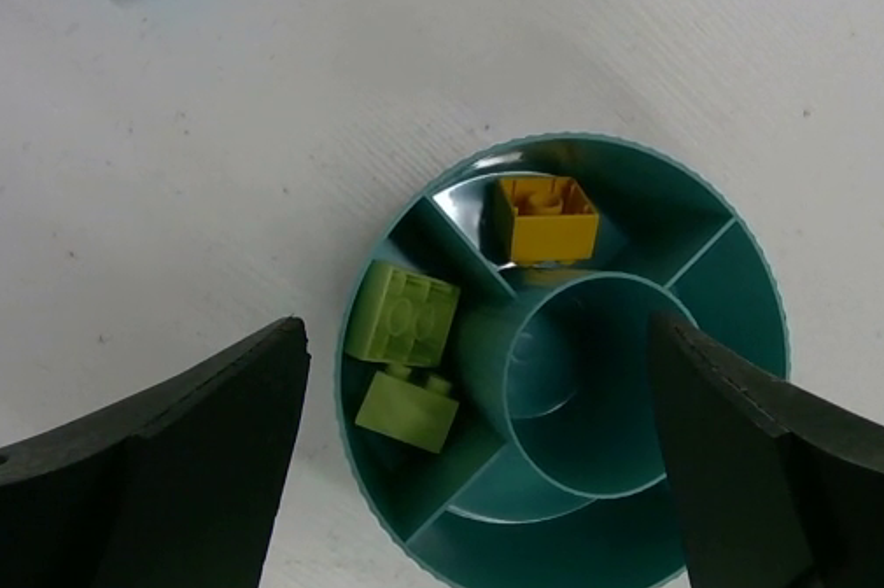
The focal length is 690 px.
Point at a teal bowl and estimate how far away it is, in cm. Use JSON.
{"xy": [541, 506], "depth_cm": 27.7}
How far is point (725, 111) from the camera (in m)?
0.334
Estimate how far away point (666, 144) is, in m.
0.326
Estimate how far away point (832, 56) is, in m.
0.350
